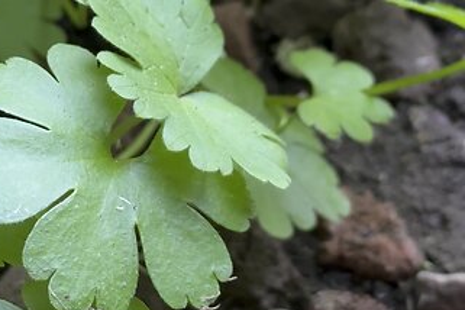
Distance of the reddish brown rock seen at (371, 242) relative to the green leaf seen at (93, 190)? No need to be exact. 8 centimeters.
